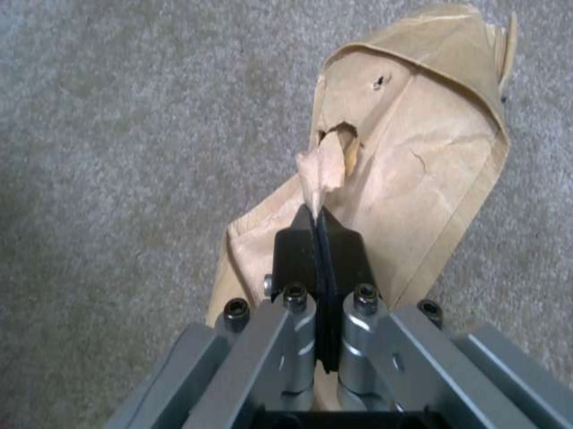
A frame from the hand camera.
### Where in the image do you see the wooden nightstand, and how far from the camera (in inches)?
I can't tell, because I don't see any wooden nightstand.

### Say the depth of the spot at (454, 61). Round it. Tell me briefly.
It's about 6 inches away.

### camera to the spot at (366, 161) distance pls
Round it. Tell me briefly.
Depth: 6 inches.

### Quick one: the brown paper bag at (418, 172) or the spot at (437, 332), which is farther out from the camera? Tell me briefly.
The brown paper bag at (418, 172) is deeper.

